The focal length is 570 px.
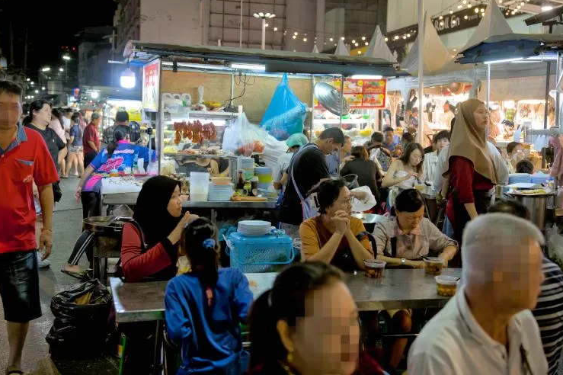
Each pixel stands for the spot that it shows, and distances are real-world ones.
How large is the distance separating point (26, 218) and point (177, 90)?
6.99m

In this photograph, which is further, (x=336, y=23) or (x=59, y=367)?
(x=336, y=23)

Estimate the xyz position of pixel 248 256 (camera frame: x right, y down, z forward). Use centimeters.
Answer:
(-29, 61, 498)

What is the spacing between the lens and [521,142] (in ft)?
43.7

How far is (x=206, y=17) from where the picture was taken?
97.1ft

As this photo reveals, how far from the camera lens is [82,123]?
940 inches

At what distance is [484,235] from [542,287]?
1409 mm

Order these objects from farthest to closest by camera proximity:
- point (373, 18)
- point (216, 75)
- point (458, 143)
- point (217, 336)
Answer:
point (373, 18), point (216, 75), point (458, 143), point (217, 336)

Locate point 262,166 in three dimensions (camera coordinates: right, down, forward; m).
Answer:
(-0.32, -0.35, 9.51)

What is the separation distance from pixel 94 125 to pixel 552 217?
452 inches

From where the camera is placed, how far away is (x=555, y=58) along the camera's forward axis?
7.89 meters

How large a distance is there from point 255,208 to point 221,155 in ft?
4.56

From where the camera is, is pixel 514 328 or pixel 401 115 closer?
pixel 514 328

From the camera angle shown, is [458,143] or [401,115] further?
[401,115]

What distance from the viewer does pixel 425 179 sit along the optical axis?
985 centimetres

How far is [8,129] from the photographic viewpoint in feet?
14.2

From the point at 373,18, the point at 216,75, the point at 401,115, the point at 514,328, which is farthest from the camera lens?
the point at 373,18

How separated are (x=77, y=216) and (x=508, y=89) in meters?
10.6

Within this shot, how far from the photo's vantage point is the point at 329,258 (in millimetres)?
4487

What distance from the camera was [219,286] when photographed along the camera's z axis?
11.3ft

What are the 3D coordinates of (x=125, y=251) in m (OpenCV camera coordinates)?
(-1.17, 0.48, 4.26)

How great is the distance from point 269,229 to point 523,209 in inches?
91.3

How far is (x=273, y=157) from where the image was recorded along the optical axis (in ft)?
32.5
